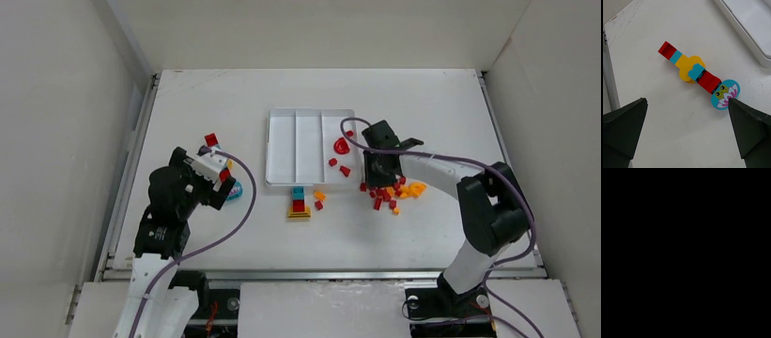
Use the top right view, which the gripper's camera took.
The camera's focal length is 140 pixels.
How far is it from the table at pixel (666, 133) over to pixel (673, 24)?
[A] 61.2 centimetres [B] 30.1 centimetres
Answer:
B
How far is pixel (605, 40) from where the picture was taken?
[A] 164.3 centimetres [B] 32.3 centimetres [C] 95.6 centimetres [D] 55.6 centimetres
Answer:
D
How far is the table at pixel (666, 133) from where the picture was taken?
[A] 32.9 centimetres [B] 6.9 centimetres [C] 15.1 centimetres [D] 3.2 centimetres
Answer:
A
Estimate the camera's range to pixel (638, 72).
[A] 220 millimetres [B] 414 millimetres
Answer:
B
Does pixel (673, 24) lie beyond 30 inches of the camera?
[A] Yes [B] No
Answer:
B
